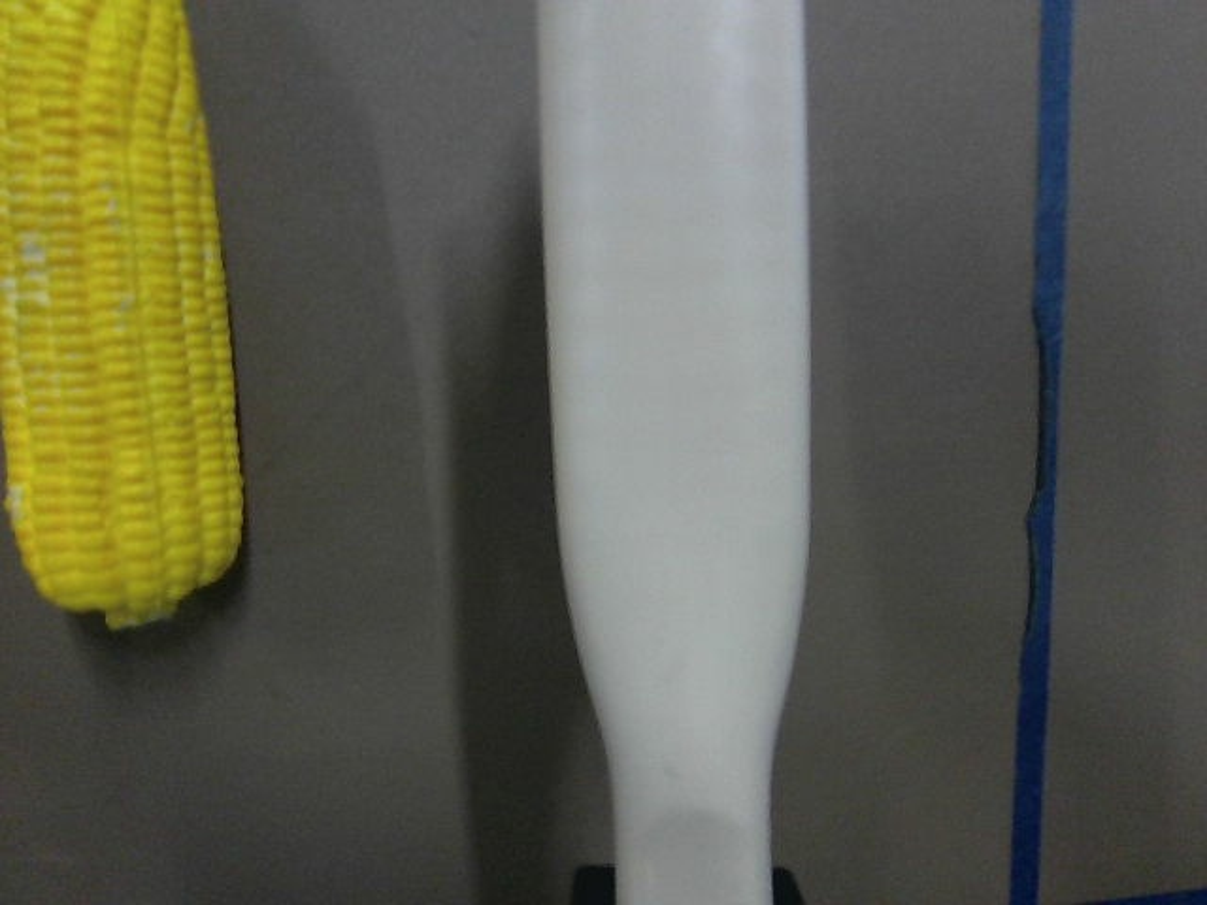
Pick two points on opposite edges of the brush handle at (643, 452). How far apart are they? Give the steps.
Actual size ≈ 3.5 cm
Edges: (553, 454), (809, 449)
Size in the image = √((809 - 553)² + (454 - 449)²) = 256 px
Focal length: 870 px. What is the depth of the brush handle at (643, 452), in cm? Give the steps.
Depth = focal length × actual size / size in the image = 870 × 3.5 / 256 = 11.9 cm
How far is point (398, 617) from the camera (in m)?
0.259
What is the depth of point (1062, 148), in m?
0.256
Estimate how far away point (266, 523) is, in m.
0.251
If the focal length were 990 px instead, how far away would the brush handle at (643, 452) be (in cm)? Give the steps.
Depth = focal length × actual size / size in the image = 990 × 3.5 / 256 = 13.5 cm
